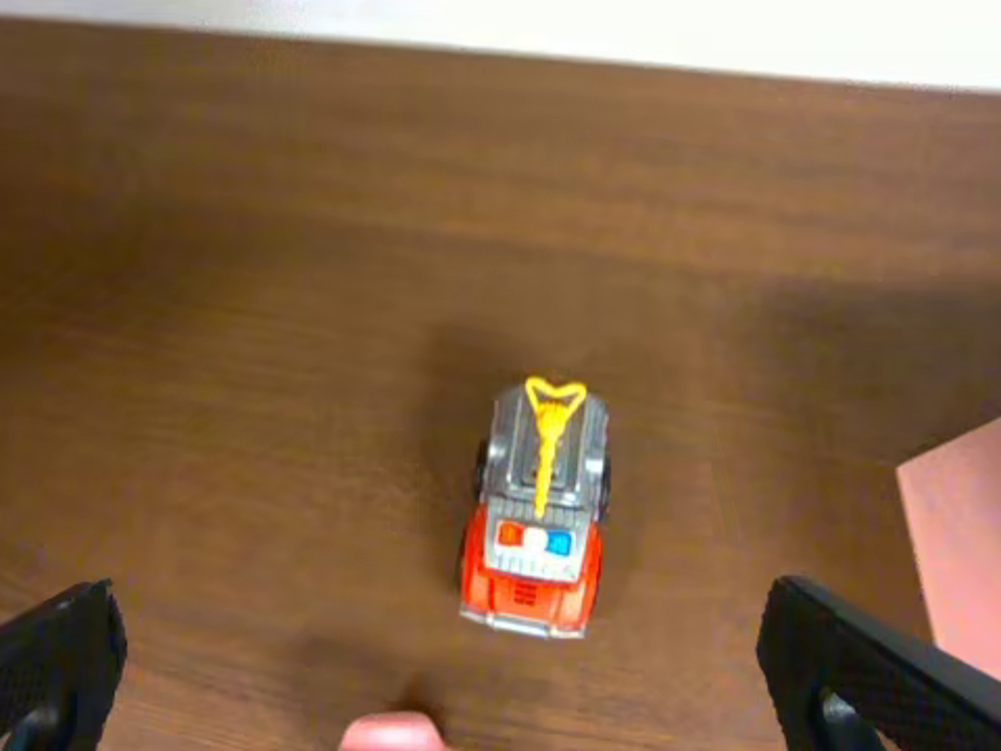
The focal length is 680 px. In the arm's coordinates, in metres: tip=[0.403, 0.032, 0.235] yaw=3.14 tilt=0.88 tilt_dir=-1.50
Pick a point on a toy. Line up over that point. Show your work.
Toy: pixel (543, 466)
Going straight down, the gripper lands at: (489, 660)
Error right in the picture: about 0.025 m
Error up in the picture: about 0.070 m
Picture right, in the arm's axes = (cos(yaw), sin(yaw)) = (cos(3.14), sin(3.14)) = (-1.000, 0.002)
Picture up, in the arm's axes = (-sin(yaw), cos(yaw)) = (-0.002, -1.000)
Move = error right * picture right + error up * picture up = 0.025 * (-1.000, 0.002) + 0.070 * (-0.002, -1.000) = (-0.025, -0.070) m
Goal = tip + move = (0.403, 0.032) + (-0.025, -0.070) = (0.378, -0.038) m
Length of the move = sqrt((-0.025)^2 + (-0.070)^2) = 0.074 m
Lined up to begin with (within 0.02 m)? 0.074 >= 0.02, so no
